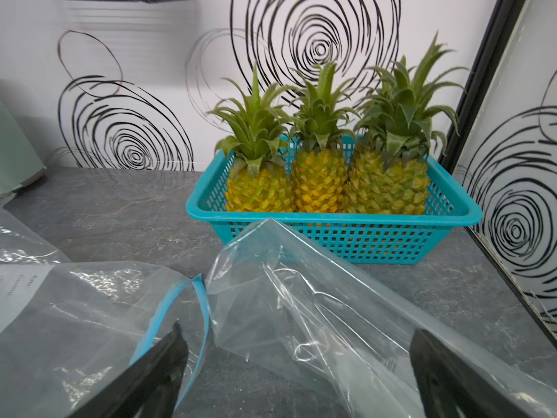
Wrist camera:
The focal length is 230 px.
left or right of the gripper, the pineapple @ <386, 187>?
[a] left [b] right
b
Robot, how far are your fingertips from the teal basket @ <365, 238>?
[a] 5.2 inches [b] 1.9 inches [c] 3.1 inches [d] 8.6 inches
d
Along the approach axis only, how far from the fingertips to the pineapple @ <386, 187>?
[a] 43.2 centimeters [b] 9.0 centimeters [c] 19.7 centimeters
c
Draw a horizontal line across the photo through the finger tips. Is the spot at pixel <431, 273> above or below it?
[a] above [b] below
a
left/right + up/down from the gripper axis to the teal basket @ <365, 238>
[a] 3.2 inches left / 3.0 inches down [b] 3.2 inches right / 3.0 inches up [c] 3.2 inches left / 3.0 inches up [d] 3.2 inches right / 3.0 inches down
d
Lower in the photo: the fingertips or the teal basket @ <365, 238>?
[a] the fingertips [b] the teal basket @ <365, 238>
a
